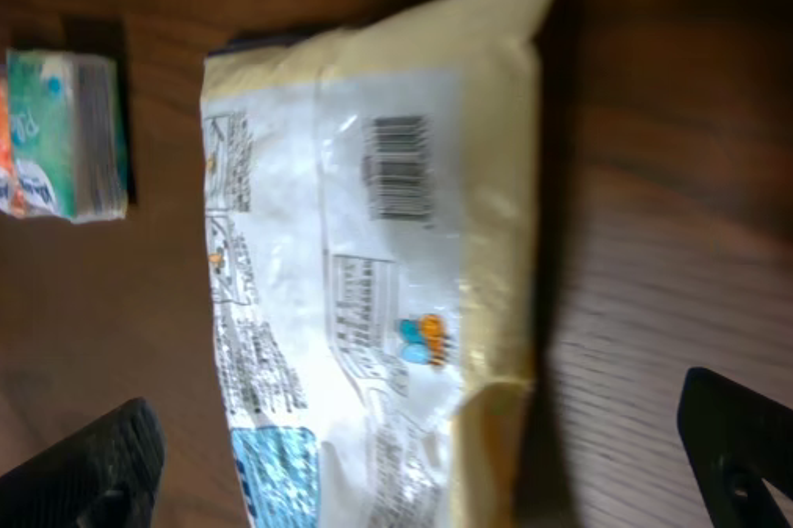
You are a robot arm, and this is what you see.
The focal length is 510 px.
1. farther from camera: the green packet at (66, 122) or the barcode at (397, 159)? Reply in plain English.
Seen from the camera, of the green packet at (66, 122) and the barcode at (397, 159) the further one is the green packet.
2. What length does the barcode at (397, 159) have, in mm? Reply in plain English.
The longest side of the barcode at (397, 159) is approximately 25 millimeters.
